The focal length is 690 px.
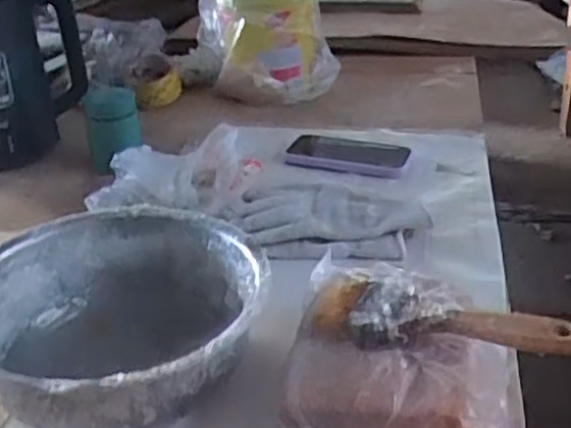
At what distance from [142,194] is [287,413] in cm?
37.2

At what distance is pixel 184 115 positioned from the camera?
1077 millimetres

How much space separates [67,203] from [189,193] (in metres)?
0.15

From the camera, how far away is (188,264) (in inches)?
22.76

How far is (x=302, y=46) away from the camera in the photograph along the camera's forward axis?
42.53 inches

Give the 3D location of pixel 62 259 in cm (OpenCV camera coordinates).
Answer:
(-18.4, 3.7, 56.7)

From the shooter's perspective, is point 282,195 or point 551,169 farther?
point 551,169

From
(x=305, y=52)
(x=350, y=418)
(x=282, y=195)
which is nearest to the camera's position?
(x=350, y=418)

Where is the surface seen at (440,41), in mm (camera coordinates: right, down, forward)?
(289, -322, 1288)

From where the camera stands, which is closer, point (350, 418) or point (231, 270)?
point (350, 418)

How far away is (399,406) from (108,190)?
1.439ft

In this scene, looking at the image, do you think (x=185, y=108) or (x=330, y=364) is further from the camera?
(x=185, y=108)

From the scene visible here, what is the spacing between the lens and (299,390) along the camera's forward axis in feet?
1.36

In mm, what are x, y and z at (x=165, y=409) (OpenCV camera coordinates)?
(-74, 120, 430)

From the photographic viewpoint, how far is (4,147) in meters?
0.85

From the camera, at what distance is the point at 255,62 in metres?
1.07

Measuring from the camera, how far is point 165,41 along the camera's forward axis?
1.31 meters

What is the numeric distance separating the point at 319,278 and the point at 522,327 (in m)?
0.17

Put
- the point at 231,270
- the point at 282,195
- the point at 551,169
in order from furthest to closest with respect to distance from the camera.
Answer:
the point at 551,169 → the point at 282,195 → the point at 231,270

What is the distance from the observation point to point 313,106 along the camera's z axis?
3.475 ft

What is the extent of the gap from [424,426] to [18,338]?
1.023 feet

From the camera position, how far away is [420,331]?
0.43 meters

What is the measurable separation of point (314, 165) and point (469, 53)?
1.879ft
